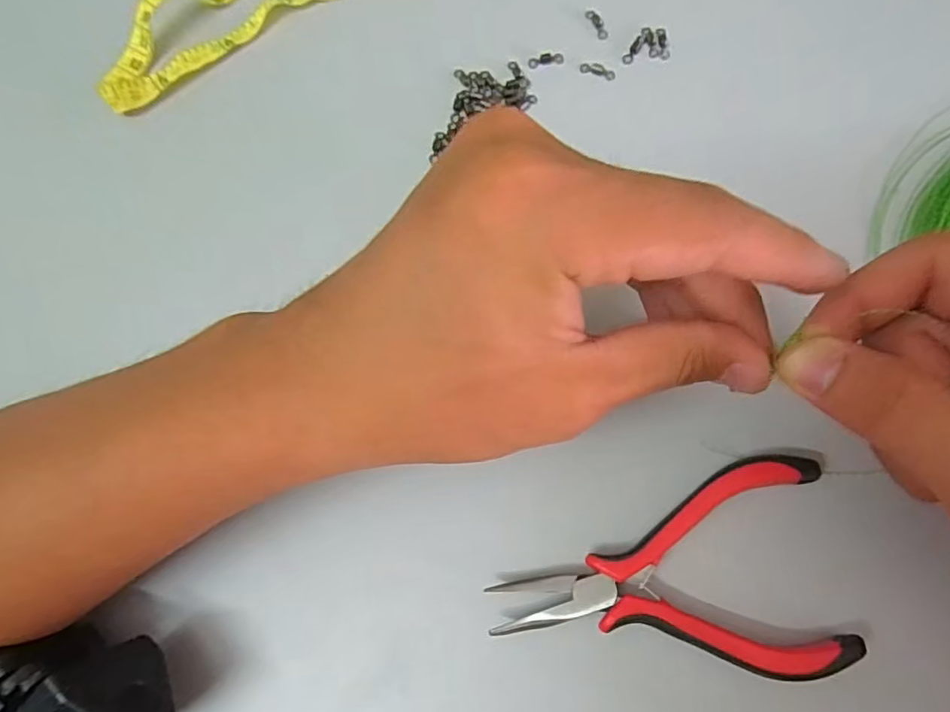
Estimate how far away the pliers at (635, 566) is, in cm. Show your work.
Opposite edges: (487, 588), (865, 655)
Physical span parallel to the image plane ≈ 13.2 cm
Span in the image = √((865 - 487)² + (655 - 588)²) = 384 px
Focal length ≈ 600 px
Depth = focal length · physical span / span in the image = 600 · 13.2 / 384 = 20.6 cm
